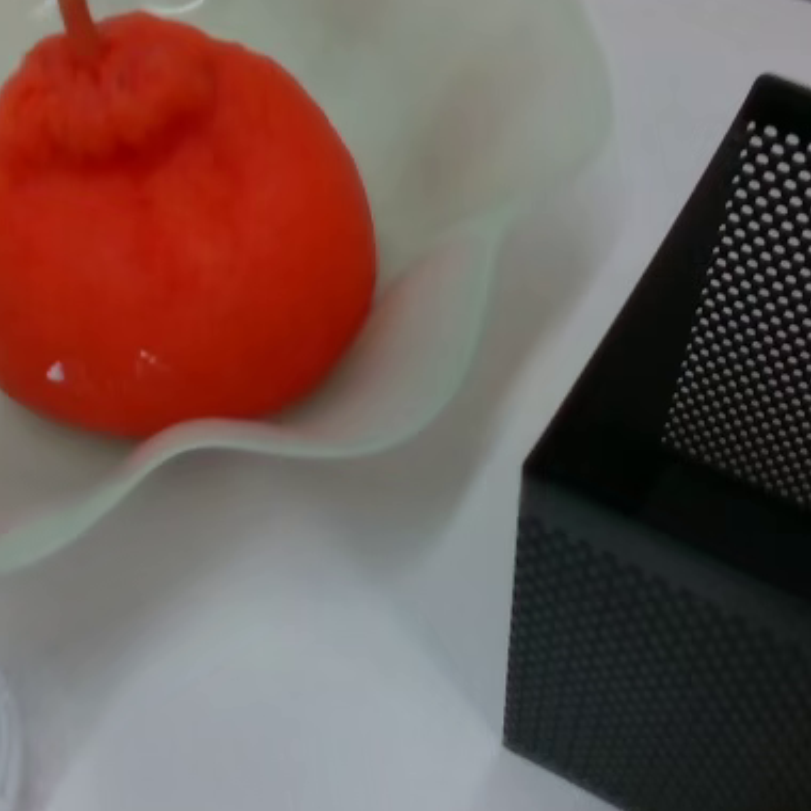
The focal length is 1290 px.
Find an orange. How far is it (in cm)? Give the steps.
Position in the image: (152, 229)
Endpoints: (85, 429), (248, 50)
Span in pixels = √((248 - 85)² + (429 - 50)²) = 413 px
Real span ≈ 8.0 cm
Depth = focal length × real span / span in pixels = 1290 × 8.0 / 413 = 25.0 cm
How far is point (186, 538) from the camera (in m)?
0.265
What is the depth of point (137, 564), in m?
0.263
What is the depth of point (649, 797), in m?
0.220
